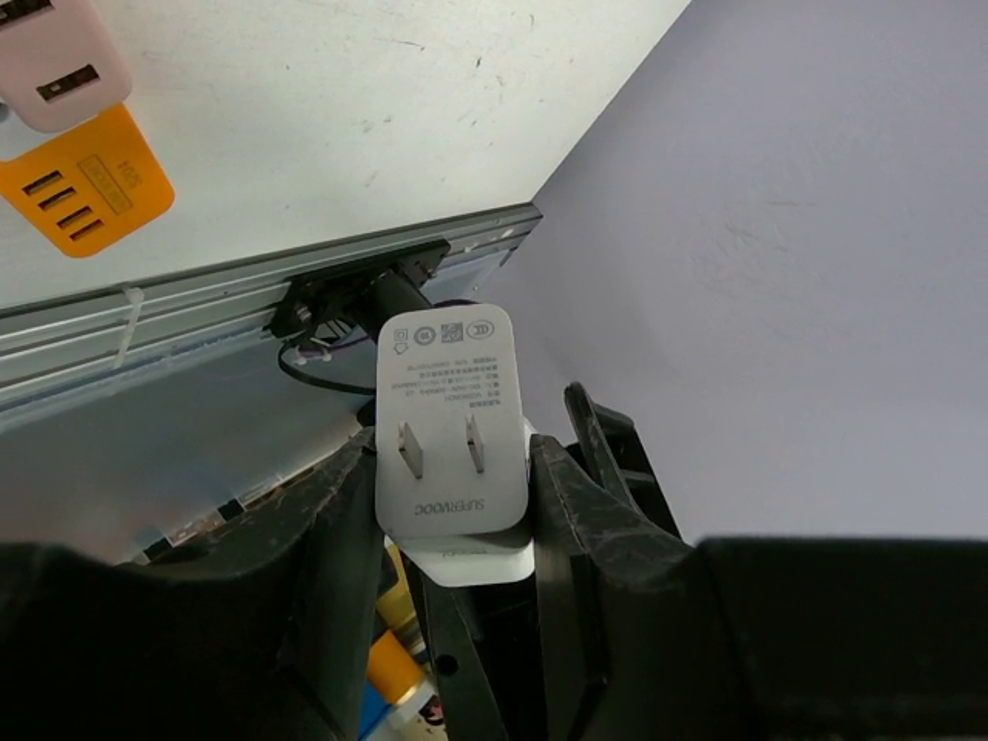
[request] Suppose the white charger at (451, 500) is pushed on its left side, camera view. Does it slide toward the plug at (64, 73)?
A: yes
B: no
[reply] B
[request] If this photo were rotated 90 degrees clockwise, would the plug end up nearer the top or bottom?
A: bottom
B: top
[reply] B
